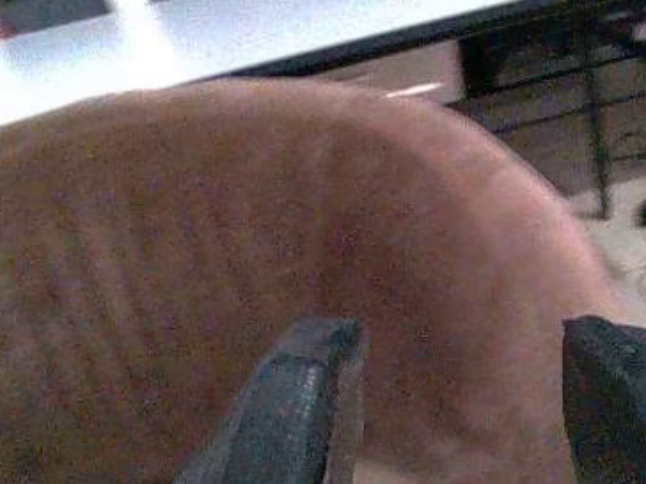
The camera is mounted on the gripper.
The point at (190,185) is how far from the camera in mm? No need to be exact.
675 millimeters
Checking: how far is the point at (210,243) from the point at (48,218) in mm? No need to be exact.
147 millimeters
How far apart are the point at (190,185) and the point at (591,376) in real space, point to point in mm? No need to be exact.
615 millimeters
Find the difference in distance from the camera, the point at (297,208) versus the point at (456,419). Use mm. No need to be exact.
112 millimeters
